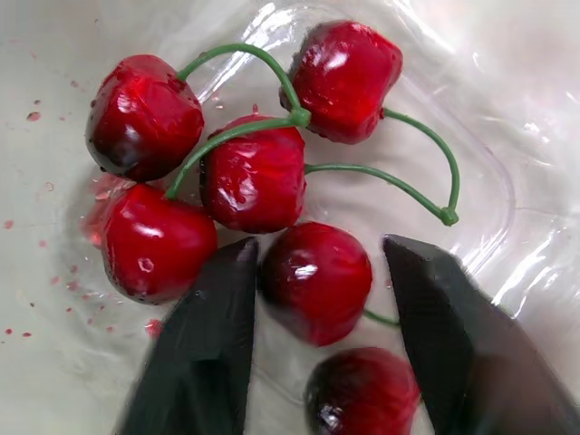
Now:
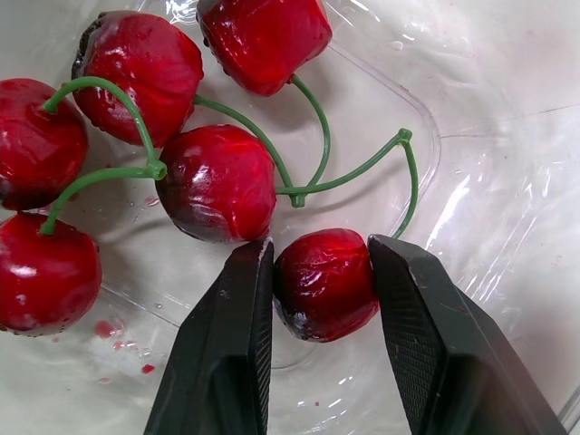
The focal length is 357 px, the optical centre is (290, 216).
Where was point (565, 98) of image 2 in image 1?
out of view
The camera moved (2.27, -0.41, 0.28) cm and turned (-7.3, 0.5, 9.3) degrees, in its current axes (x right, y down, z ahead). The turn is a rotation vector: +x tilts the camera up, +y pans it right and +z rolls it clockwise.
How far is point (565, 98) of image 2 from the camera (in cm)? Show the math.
In image 1: out of view, so can't triangulate
Depth ≈ 11.3 cm
